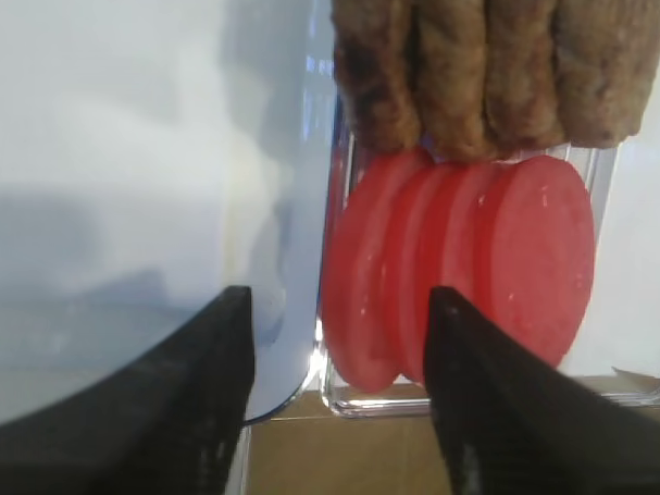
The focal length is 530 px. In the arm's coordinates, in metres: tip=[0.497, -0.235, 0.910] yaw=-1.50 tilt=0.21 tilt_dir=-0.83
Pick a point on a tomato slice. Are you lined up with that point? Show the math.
Tomato slice: pixel (351, 312)
Spot straight below the gripper: (326, 285)
Offset right in the image ≈ 0.006 m
Offset up in the image ≈ -0.007 m
Image right, in the arm's axes = (cos(yaw), sin(yaw)) = (cos(-1.50), sin(-1.50)) = (0.071, -0.997)
Image up, in the arm's axes = (-sin(yaw), cos(yaw)) = (0.997, 0.071)
Move = offset right · image right + offset up · image up = 0.006 · (0.071, -0.997) + (-0.007) · (0.997, 0.071) = (-0.007, -0.006) m
New position = tip + move = (0.497, -0.235) + (-0.007, -0.006) = (0.490, -0.241) m
Distance to move = √((-0.007)² + (-0.006)²) = 0.009 m
Lined up (within 0.02 m)? 0.009 < 0.02, so yes
